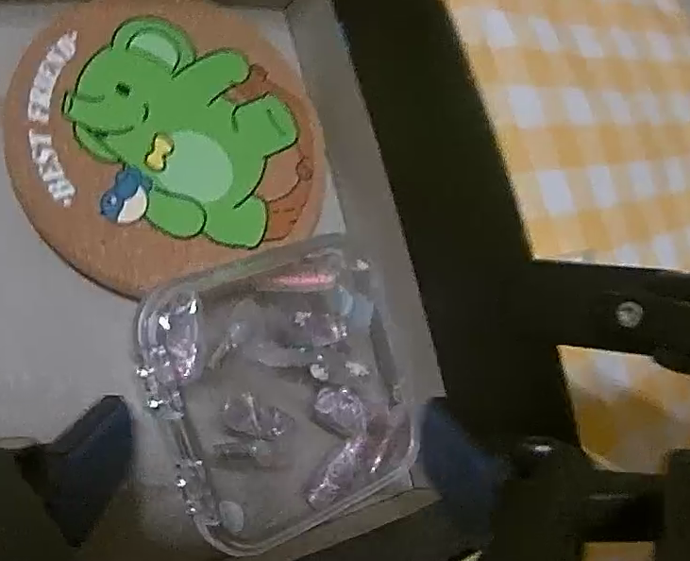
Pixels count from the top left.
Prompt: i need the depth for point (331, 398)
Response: The camera is 7.5 inches from point (331, 398).

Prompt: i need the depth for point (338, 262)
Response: The camera is 8.0 inches from point (338, 262).

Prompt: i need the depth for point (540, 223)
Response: The camera is 11.0 inches from point (540, 223).

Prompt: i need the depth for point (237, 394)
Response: The camera is 7.1 inches from point (237, 394).

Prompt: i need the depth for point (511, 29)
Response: The camera is 12.1 inches from point (511, 29).

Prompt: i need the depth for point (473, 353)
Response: The camera is 7.4 inches from point (473, 353).

